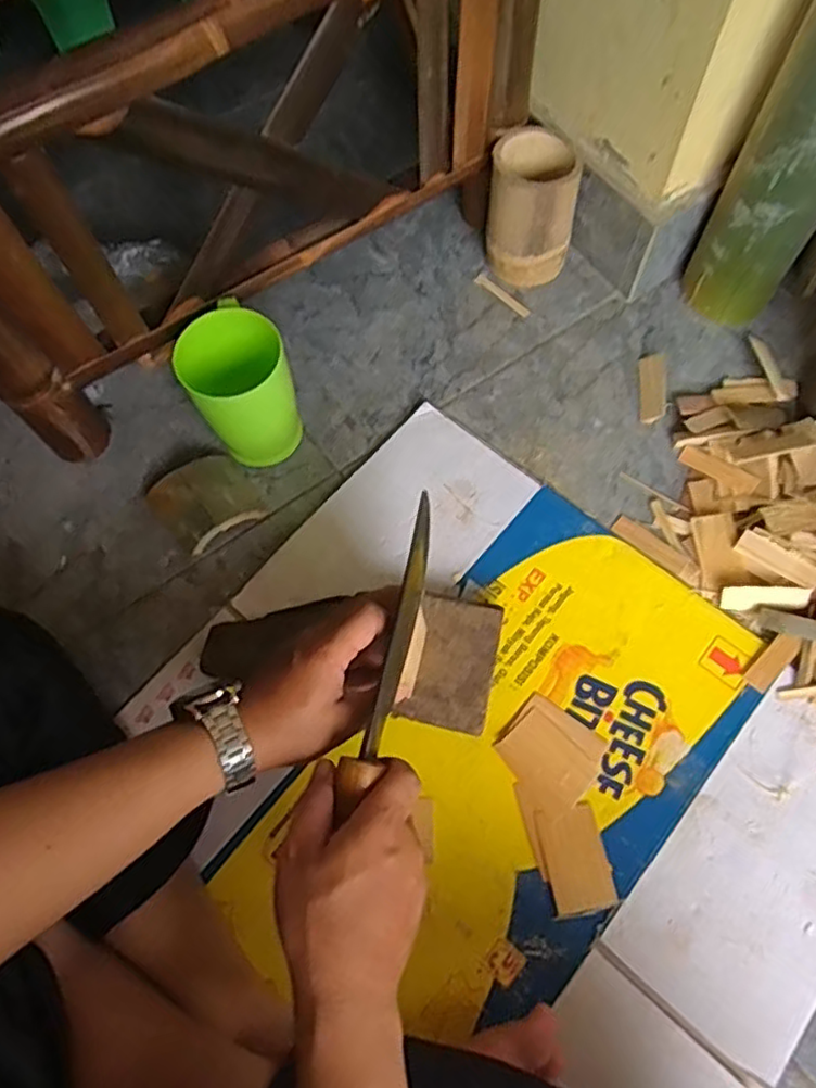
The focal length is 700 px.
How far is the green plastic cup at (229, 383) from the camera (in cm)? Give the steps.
Endpoints: (199, 316), (294, 453)
Actual size ≈ 14.9 cm
Size in pixels = √((294 - 199)² + (453 - 316)²) = 167 px
Depth = focal length · actual size / size in pixels = 700 · 14.9 / 167 = 62.5 cm
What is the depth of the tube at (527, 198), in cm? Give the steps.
Endpoints: (537, 125), (524, 290)
Actual size ≈ 16.9 cm
Size in pixels = √((537 - 524)² + (290 - 125)²) = 166 px
Depth = focal length · actual size / size in pixels = 700 · 16.9 / 166 = 71.3 cm
